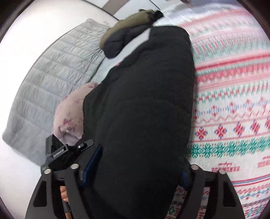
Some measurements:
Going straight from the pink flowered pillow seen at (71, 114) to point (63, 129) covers 78 mm.
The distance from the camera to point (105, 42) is 672 mm.
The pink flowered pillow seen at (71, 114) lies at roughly 409 mm from the camera.
